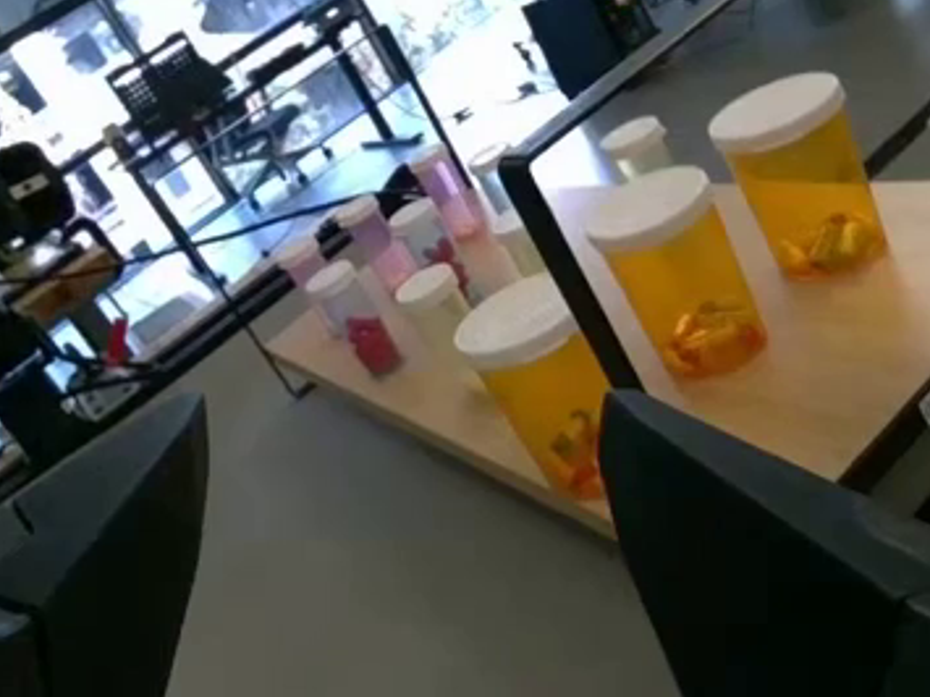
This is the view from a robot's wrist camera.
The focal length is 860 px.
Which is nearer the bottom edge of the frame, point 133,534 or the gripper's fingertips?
point 133,534
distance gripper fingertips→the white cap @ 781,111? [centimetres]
25.7 cm
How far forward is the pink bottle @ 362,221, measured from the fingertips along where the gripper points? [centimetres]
30.4 cm
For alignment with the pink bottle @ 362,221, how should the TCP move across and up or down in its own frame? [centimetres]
0.1 cm to the left, then 5.5 cm down
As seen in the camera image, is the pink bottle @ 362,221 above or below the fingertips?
above
